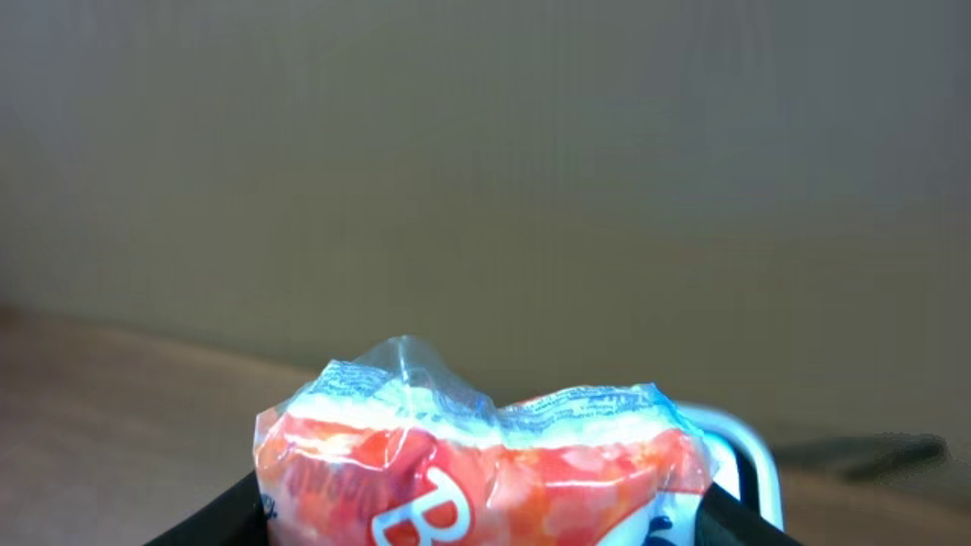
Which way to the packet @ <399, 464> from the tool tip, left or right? left
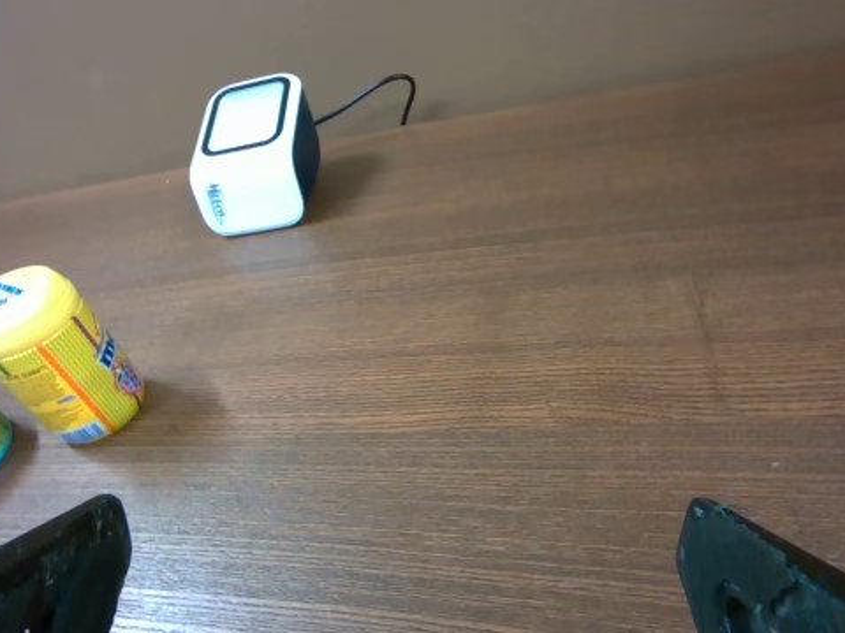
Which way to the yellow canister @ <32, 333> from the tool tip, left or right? left
